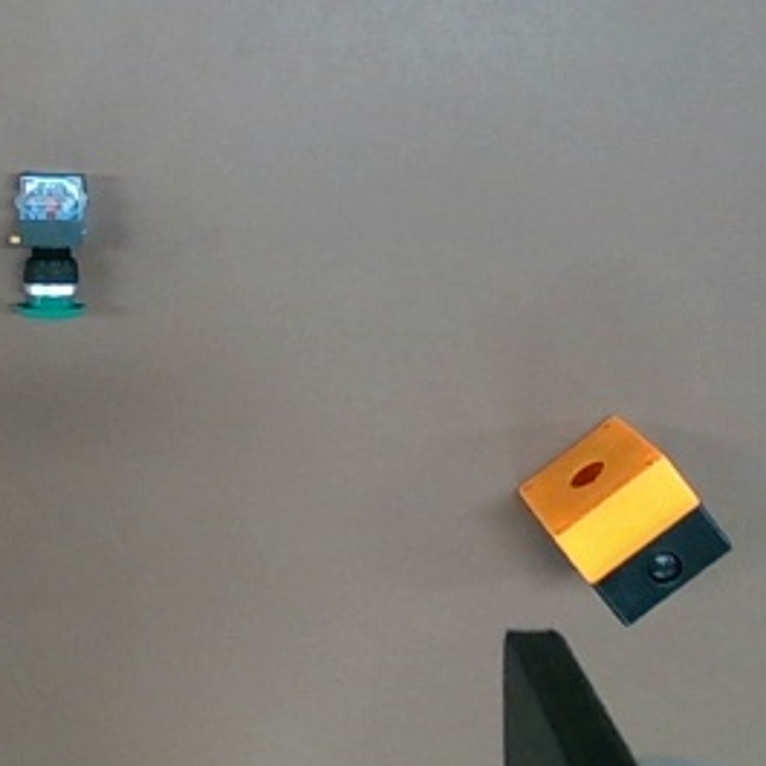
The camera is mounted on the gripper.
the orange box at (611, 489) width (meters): 0.070
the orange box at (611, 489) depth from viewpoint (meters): 0.581
